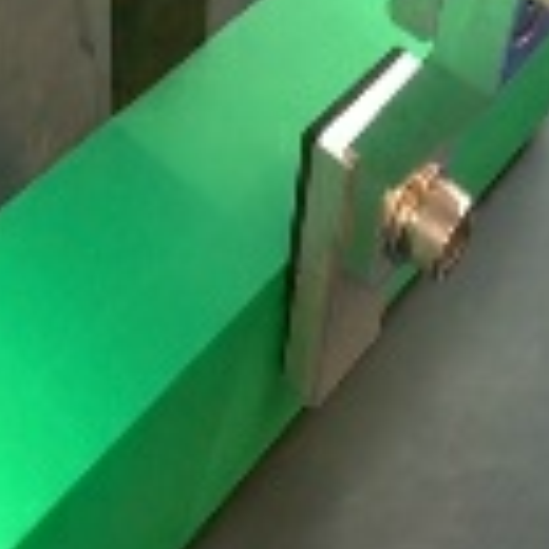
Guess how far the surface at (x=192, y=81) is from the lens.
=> 14.3 cm
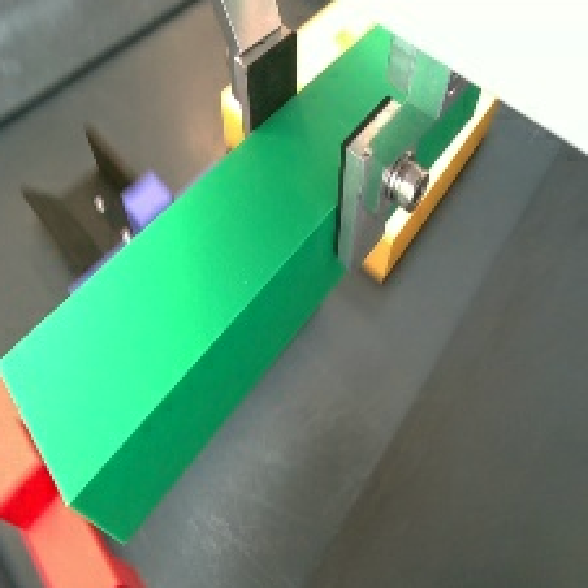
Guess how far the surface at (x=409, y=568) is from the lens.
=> 25.0 cm
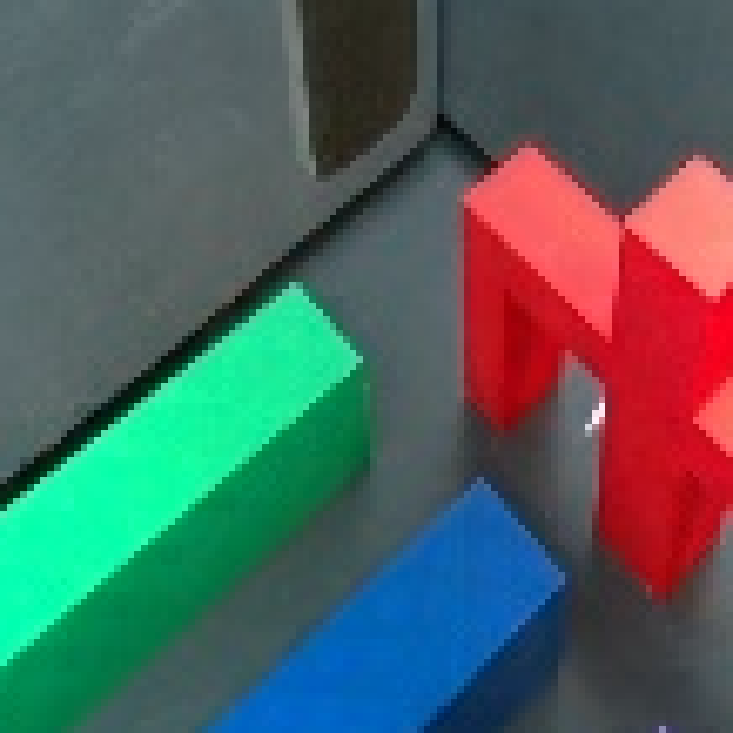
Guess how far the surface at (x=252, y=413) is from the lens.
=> 33.0 cm
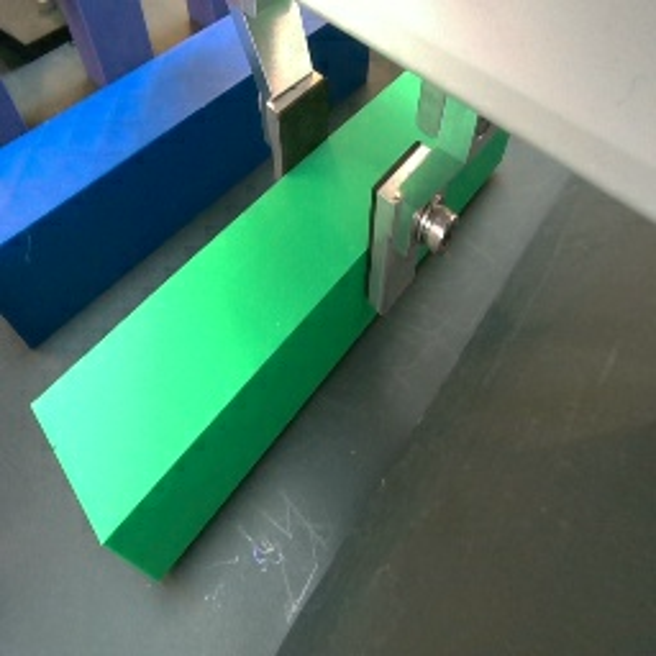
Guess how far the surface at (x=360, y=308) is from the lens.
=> 14.8 cm
